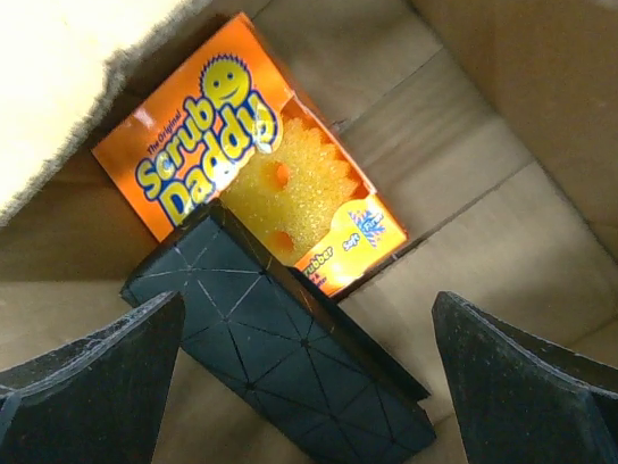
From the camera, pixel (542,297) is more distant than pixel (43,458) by 6.6 in.
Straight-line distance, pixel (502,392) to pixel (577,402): 1.1 in.
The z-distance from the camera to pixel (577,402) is 2.7 in.
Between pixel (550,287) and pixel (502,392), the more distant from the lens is pixel (550,287).
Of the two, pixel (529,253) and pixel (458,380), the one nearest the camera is pixel (458,380).
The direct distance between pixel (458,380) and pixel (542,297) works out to 5.7 in.
